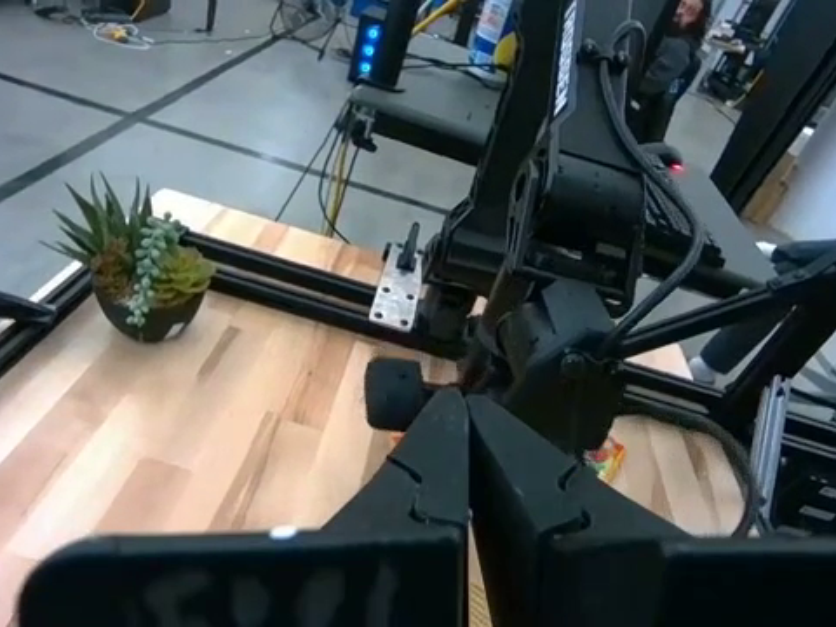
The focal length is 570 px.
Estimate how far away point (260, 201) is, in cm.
250.0
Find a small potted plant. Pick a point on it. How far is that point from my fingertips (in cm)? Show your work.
Where the fingertips would meet: pixel (471, 417), depth ≈ 11.0 cm
Small potted plant: pixel (154, 272), depth ≈ 50.9 cm
Forward = object depth - fingertip depth = 50.9 - 11.0 = 39.9 cm
Right of the fingertips ≈ -25.0 cm
Down from the fingertips ≈ -6.1 cm
Straight-line distance = √(forward² + right² + down²) = √(39.9² + (-25.0)² + (-6.1)²) = 47.5 cm
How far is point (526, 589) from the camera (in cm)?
6.7
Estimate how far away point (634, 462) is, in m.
0.60
